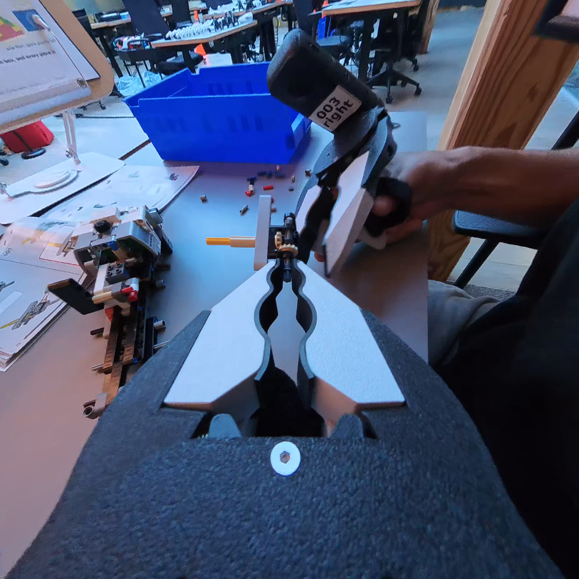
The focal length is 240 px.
the blue bin located at column 219, row 115 camera depth	385 millimeters
lens-to-half-built truck model located at column 119, row 266 distance	227 millimeters
the small assembly located at column 282, row 241 observed depth	148 millimeters
